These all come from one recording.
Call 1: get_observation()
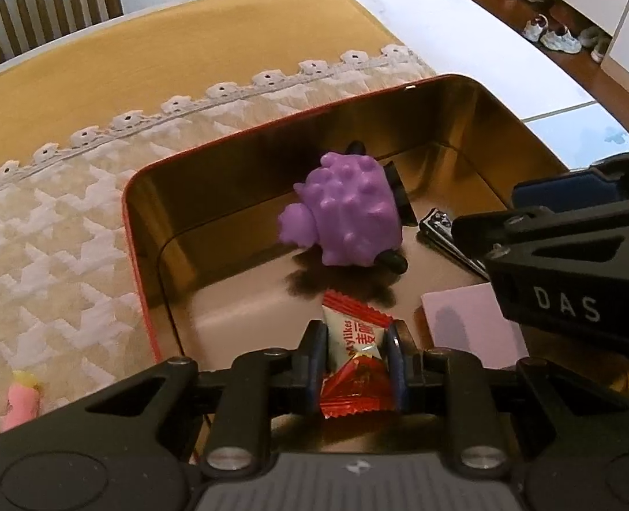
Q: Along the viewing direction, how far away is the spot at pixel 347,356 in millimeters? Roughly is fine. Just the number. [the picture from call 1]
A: 137
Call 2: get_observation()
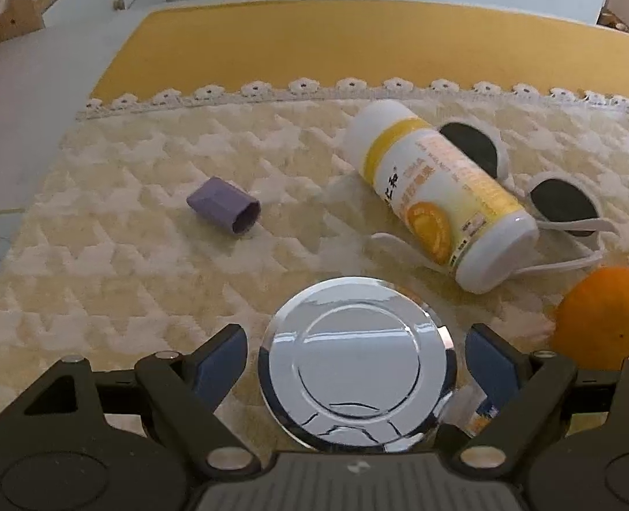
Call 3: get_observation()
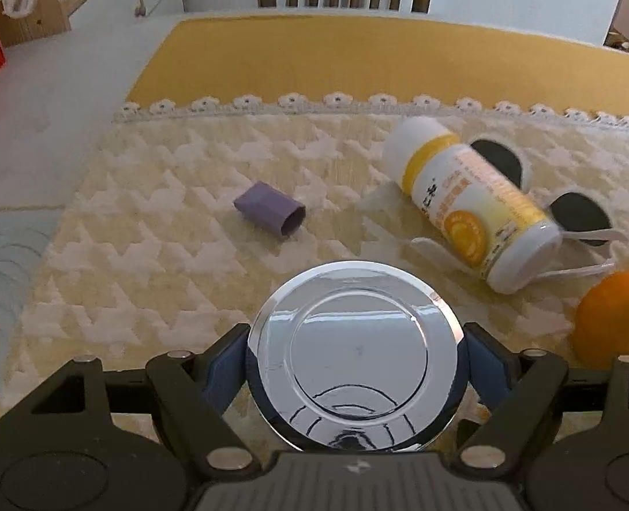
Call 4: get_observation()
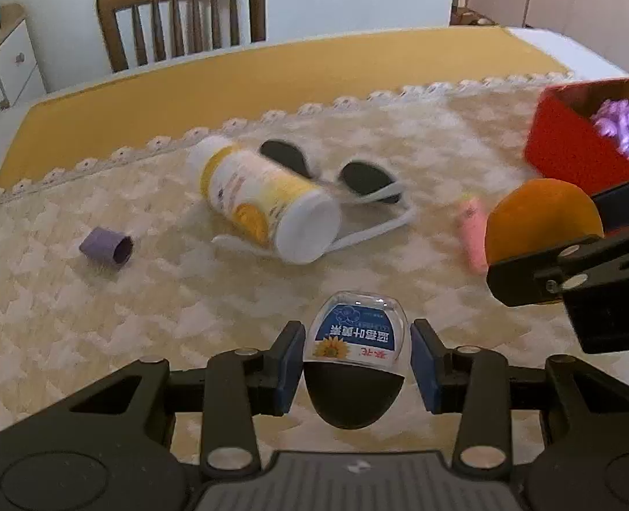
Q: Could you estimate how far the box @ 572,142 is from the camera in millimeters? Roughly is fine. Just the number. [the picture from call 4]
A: 265
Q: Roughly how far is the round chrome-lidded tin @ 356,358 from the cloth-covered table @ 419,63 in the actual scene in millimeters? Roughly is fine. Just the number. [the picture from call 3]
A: 309
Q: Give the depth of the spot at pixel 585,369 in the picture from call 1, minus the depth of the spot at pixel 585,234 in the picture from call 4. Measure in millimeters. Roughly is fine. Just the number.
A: 23
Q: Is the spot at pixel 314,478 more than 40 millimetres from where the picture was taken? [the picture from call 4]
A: Yes.
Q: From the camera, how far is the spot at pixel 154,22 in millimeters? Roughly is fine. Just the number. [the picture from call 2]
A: 374
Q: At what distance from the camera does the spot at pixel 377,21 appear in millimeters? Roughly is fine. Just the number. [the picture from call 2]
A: 355
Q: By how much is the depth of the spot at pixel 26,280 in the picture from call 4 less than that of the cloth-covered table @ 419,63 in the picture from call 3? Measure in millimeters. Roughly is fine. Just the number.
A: 97
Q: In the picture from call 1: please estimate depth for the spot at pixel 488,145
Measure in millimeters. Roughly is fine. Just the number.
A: 207
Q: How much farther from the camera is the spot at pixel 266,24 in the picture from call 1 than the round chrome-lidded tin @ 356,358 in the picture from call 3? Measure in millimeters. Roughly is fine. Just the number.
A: 202
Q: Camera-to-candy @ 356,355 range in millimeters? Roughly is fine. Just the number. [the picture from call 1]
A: 136
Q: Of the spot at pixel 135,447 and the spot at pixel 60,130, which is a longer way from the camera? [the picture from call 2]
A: spot at pixel 60,130
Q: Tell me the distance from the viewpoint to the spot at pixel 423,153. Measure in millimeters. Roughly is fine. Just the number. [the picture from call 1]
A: 234
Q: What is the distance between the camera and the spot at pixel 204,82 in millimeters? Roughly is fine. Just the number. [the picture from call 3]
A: 332
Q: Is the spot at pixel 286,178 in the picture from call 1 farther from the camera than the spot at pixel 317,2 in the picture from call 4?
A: No.
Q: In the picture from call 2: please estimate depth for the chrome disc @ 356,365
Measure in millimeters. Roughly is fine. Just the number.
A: 145
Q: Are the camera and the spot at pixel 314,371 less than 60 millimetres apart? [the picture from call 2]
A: No.
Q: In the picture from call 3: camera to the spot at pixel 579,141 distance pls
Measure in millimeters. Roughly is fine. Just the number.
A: 289
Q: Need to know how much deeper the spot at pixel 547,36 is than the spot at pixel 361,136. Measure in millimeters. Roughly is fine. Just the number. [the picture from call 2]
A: 142
